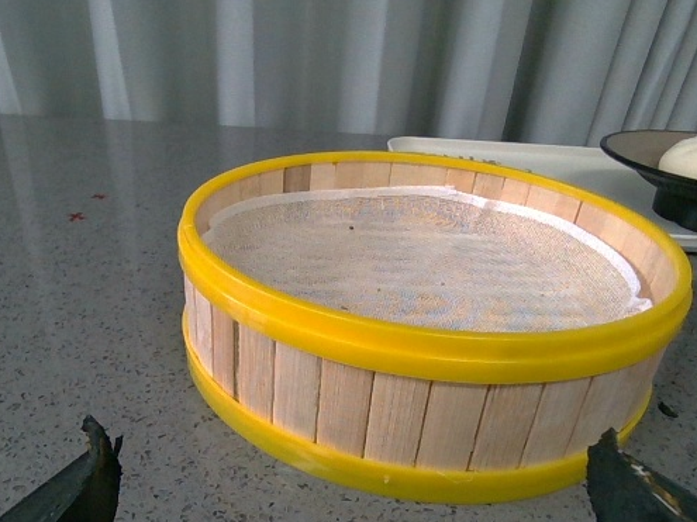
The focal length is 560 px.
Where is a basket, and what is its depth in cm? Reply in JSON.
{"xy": [385, 407], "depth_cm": 18.0}
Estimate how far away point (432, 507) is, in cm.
19.7
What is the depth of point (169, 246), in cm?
37.7
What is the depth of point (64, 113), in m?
0.72
